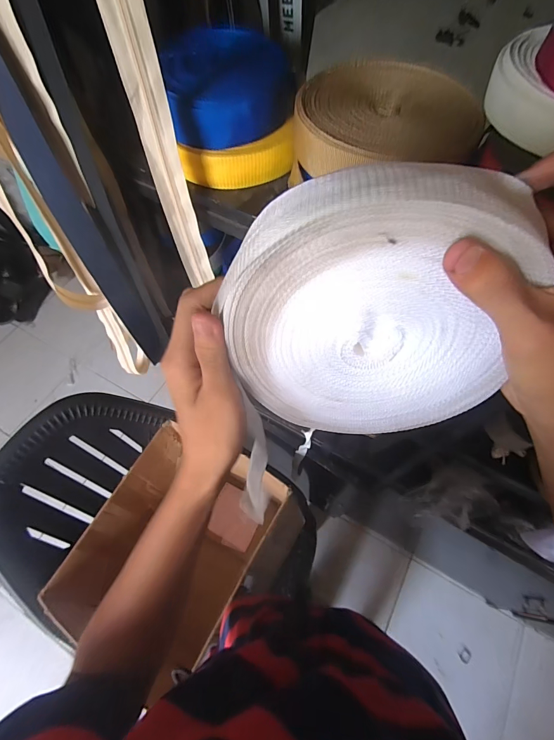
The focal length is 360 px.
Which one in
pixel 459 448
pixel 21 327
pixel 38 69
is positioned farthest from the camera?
pixel 21 327

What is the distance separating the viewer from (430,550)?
4.287 ft

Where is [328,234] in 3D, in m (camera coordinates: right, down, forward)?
(0.023, -0.060, 0.160)

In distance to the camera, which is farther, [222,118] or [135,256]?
[135,256]

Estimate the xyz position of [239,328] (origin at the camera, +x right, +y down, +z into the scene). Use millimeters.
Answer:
(-21, -23, 202)

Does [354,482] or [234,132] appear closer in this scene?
[234,132]

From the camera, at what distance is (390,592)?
1294mm

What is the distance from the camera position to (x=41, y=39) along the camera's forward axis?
29.6 cm

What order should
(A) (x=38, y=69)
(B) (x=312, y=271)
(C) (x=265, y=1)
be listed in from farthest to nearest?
(C) (x=265, y=1), (A) (x=38, y=69), (B) (x=312, y=271)

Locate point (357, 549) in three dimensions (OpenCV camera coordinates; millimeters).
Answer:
(295, 655, 1318)

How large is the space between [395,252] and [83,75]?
1.271ft

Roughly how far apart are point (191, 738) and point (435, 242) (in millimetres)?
319

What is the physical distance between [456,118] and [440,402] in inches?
10.18

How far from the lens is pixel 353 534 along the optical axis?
132.7 cm

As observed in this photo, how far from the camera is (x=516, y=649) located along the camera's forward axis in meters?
1.143

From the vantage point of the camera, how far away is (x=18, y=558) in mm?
788

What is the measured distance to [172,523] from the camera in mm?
263

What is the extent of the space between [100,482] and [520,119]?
100.2cm

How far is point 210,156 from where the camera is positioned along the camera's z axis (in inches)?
14.27

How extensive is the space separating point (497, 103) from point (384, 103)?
0.360 ft

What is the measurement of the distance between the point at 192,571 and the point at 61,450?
0.688 metres

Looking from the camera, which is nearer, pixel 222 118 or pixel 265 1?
pixel 222 118

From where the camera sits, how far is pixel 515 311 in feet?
0.520
